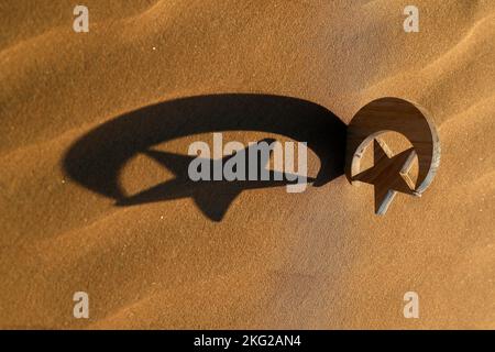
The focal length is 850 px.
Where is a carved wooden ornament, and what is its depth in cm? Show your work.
Location: (383, 156)
Opposite edges: (386, 210), (391, 98)
Size in the image = sqrt((391 - 386)^2 + (210 - 98)^2) = 112 px
Physical size ≈ 14.5 cm
Depth = focal length * physical size / size in the image = 850 * 14.5 / 112 = 110.0 cm
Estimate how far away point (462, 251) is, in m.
1.265
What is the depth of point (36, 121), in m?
1.106
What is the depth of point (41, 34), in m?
1.101
